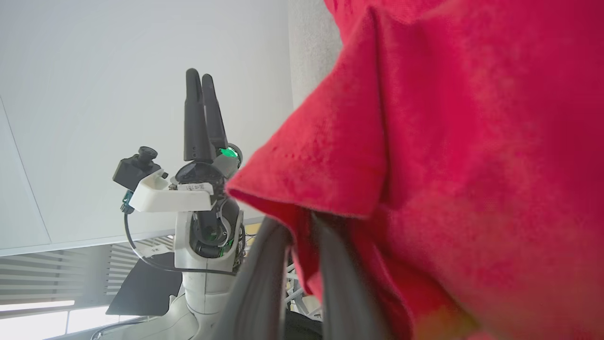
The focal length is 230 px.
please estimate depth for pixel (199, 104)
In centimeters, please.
22.0 cm
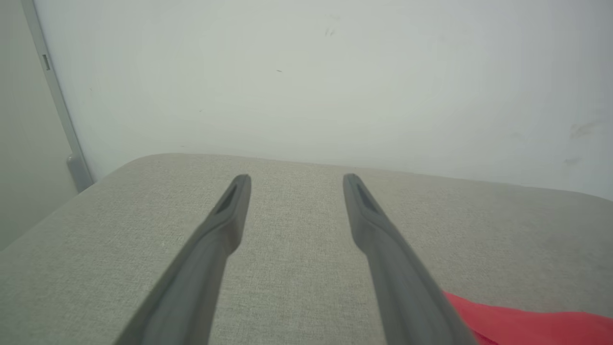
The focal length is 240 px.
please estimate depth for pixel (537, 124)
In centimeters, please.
59.4 cm
